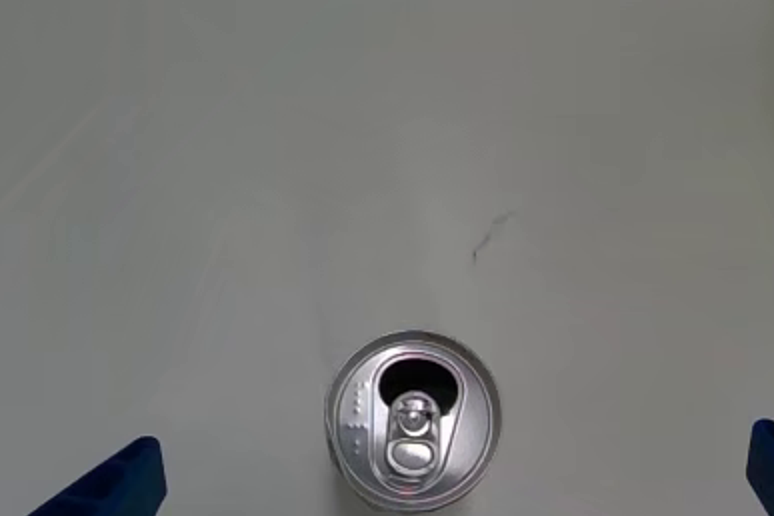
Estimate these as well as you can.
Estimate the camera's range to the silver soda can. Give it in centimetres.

That's 22.8 cm.

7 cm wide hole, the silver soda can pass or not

Yes

